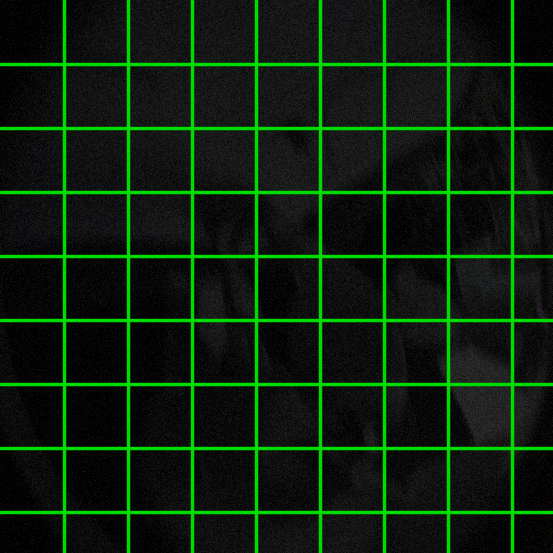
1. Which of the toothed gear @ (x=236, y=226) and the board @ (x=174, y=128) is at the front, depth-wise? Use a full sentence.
Between the toothed gear @ (x=236, y=226) and the board @ (x=174, y=128), the one closer to the camera is the board.
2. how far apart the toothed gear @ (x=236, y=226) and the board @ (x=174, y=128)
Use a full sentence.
The toothed gear @ (x=236, y=226) and the board @ (x=174, y=128) are 7.5 cm apart.
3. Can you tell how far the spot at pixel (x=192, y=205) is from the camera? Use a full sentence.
The depth at the spot at pixel (x=192, y=205) is 11.2 cm.
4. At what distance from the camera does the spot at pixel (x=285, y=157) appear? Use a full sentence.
From the viewpoint of this photo, the spot at pixel (x=285, y=157) is 11.4 cm away.
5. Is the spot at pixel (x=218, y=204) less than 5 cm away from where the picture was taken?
Nope.
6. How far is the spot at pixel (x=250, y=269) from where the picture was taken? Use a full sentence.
The estimated depth of the spot at pixel (x=250, y=269) from the camera is 38.8 cm.
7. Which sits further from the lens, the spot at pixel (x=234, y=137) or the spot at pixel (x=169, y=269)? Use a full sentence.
Of the spot at pixel (x=169, y=269) and the spot at pixel (x=234, y=137), the more distant from the viewpoint is the spot at pixel (x=169, y=269).
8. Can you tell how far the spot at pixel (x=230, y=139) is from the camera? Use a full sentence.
The distance from the camera to the spot at pixel (x=230, y=139) is 8.0 cm.
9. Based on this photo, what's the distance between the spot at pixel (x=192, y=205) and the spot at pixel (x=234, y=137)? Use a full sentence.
The Euclidean distance from the spot at pixel (x=192, y=205) to the spot at pixel (x=234, y=137) measures 5.7 cm.
